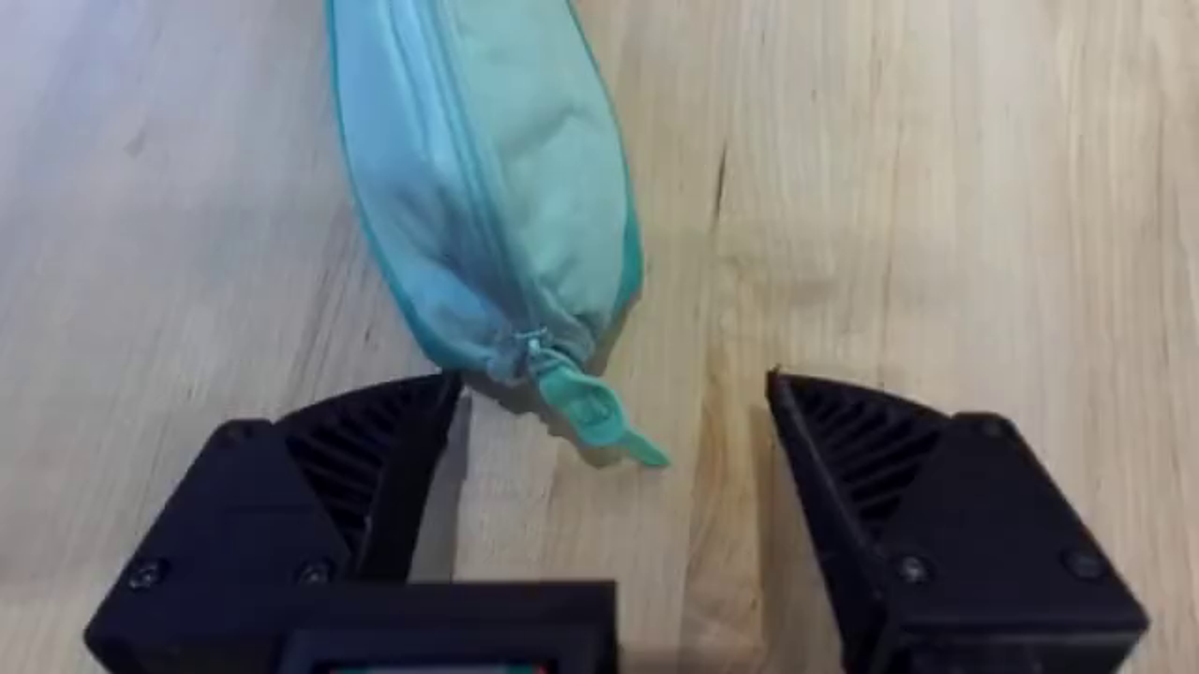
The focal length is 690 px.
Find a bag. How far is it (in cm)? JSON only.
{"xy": [480, 133], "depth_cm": 16.3}
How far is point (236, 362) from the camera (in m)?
0.224
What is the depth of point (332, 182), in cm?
24.5
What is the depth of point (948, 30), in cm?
28.9
